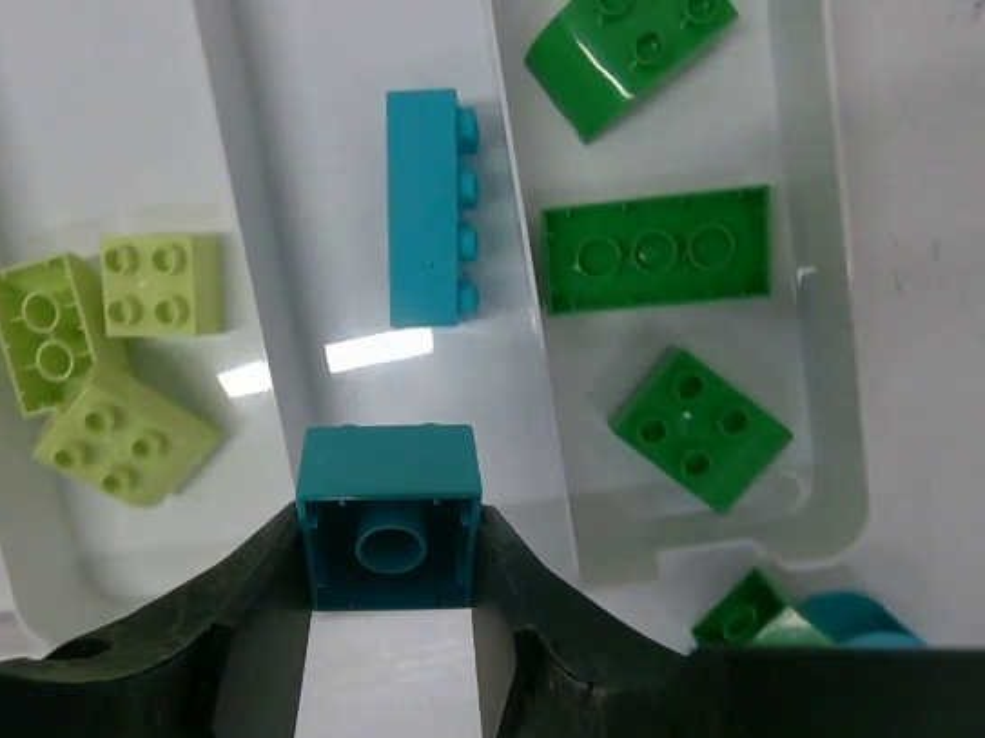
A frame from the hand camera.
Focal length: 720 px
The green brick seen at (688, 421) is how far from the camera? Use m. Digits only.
0.206
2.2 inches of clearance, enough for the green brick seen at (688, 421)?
Yes
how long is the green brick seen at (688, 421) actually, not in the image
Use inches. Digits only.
1.8
